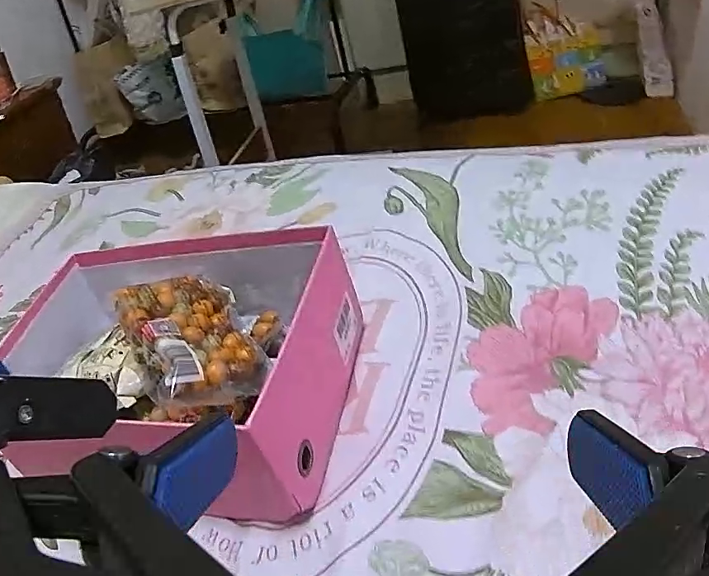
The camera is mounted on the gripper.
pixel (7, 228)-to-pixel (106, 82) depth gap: 3.1 feet
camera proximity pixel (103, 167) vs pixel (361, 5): Pixel (103, 167)
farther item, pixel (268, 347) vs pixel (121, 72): Pixel (121, 72)
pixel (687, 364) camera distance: 1.4 feet
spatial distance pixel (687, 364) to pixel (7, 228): 3.4 feet
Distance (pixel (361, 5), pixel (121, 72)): 2.6 feet
